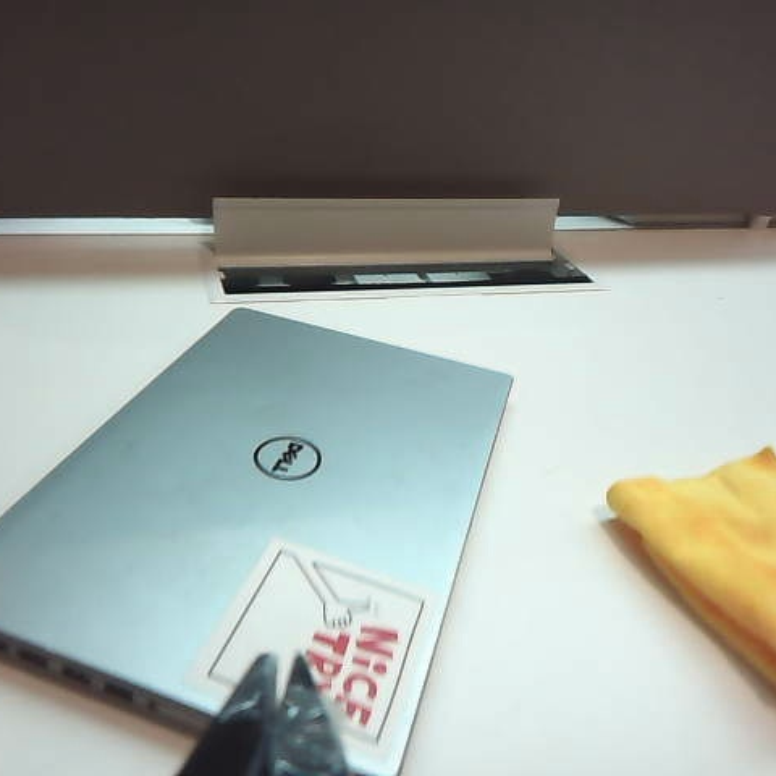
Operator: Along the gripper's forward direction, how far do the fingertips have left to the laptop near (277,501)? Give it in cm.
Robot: 26.2 centimeters.
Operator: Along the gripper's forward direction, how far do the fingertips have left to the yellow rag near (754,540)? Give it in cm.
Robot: 26.6 centimeters.
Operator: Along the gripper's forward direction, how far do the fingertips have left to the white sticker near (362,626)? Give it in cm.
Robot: 18.2 centimeters.
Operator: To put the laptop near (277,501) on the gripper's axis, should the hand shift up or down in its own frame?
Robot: Down.
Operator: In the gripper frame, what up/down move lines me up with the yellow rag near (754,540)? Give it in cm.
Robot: 20.2 centimeters down.
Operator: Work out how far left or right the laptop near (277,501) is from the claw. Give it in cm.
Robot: 3.6 centimeters to the left.
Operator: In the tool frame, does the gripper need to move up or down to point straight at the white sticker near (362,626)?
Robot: Down.
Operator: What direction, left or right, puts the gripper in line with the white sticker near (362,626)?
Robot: Right.
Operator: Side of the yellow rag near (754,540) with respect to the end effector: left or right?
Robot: Right.
